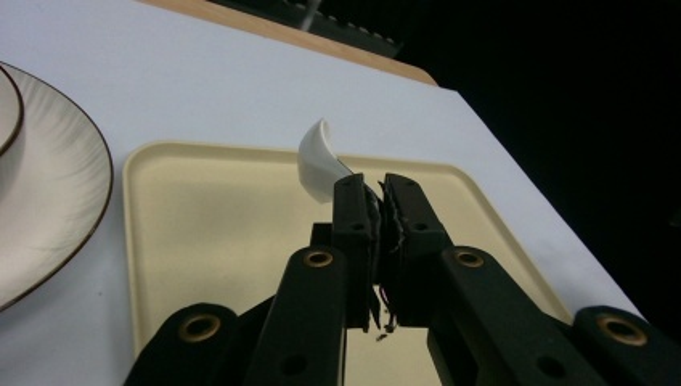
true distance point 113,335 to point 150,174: 107 mm.
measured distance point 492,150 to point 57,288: 577 mm.
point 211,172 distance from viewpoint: 262 mm.
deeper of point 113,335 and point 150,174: Point 150,174.
